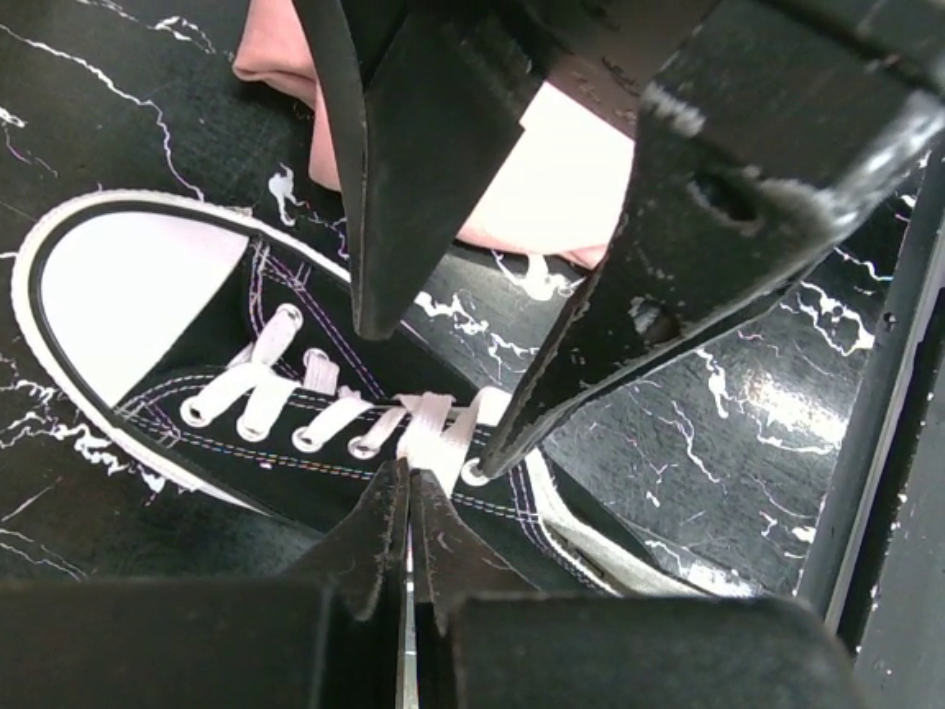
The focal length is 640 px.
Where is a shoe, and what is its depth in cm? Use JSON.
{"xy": [187, 324], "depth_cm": 19.1}
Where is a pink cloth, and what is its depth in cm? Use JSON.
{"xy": [553, 201], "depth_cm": 25.1}
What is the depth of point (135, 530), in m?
0.222
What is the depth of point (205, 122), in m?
0.238
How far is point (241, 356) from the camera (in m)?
0.195
